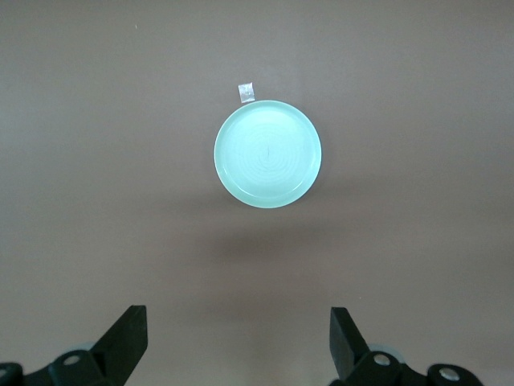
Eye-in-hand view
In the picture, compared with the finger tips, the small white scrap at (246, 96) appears higher.
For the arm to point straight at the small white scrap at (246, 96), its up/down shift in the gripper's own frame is 0.200 m up.
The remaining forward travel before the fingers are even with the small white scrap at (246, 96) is 0.384 m.
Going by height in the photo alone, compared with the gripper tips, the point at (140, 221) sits higher.
